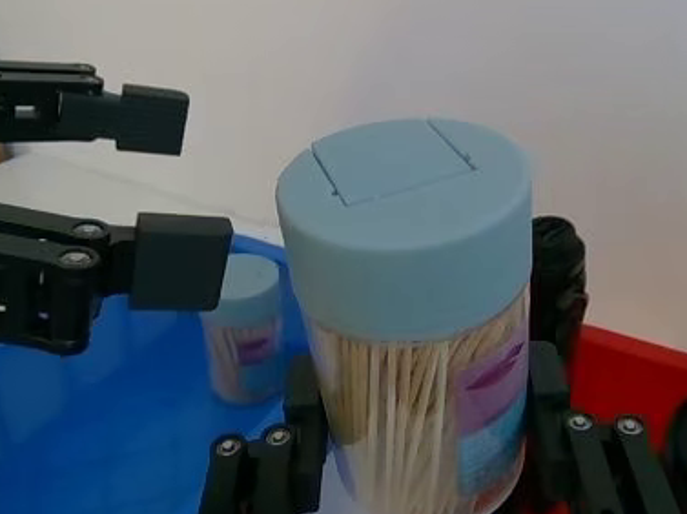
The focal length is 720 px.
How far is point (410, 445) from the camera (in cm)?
13.8
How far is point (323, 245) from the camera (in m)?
0.117
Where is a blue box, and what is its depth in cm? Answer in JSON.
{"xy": [28, 469], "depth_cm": 39.5}
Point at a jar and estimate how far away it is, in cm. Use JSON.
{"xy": [403, 214], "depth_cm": 11.9}
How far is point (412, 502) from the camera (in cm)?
14.4
